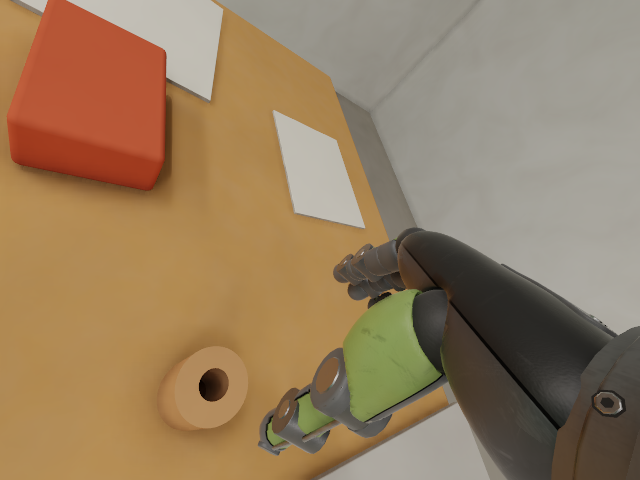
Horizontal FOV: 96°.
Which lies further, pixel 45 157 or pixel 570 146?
pixel 570 146

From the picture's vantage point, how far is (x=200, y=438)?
289 mm

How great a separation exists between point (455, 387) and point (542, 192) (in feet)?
8.17

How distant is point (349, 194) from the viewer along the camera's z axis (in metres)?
0.69

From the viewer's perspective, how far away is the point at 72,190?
32.2 cm

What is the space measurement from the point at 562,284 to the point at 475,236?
63.4cm

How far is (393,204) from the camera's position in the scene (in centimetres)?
260.9

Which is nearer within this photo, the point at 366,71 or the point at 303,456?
the point at 303,456

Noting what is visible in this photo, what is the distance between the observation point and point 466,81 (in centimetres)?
252.2

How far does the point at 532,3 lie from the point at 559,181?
144.5cm

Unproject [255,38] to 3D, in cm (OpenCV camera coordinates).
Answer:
(-17.5, -54.6, 77.6)

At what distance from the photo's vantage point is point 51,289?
0.27m

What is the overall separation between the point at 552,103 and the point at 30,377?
2.81 m

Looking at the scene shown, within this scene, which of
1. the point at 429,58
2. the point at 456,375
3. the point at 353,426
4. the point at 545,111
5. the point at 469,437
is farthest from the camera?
the point at 429,58

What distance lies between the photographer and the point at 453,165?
8.255 feet

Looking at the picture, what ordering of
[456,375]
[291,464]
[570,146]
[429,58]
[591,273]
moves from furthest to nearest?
[429,58] → [570,146] → [591,273] → [291,464] → [456,375]

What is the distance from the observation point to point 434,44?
2.79 meters

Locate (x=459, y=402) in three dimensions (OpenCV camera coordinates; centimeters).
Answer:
(3.3, 3.9, 6.8)

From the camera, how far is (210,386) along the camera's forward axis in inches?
11.99

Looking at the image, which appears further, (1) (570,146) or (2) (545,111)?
(2) (545,111)

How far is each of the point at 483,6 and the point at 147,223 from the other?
3.36 metres

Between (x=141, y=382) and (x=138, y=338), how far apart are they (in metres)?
0.04

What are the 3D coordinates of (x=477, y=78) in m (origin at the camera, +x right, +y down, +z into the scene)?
(1.348, -1.382, 2.451)
